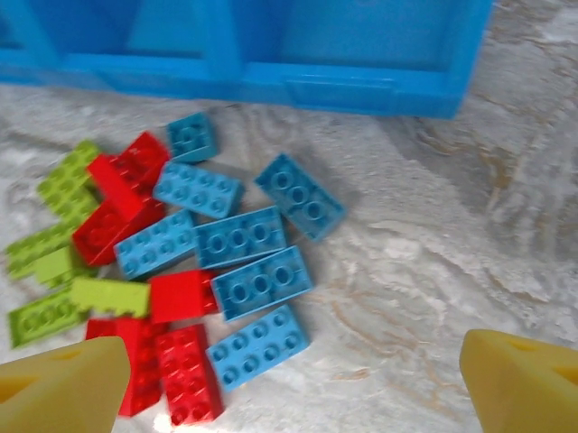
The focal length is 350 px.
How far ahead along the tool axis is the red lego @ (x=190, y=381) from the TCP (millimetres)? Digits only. 100
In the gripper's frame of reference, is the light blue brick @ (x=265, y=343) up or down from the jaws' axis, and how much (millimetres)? 104 down
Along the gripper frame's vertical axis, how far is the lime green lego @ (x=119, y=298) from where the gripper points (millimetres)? 87 down
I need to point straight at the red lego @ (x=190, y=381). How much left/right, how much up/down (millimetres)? 69 left; 132 down
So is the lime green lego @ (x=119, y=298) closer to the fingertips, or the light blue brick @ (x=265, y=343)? light blue brick
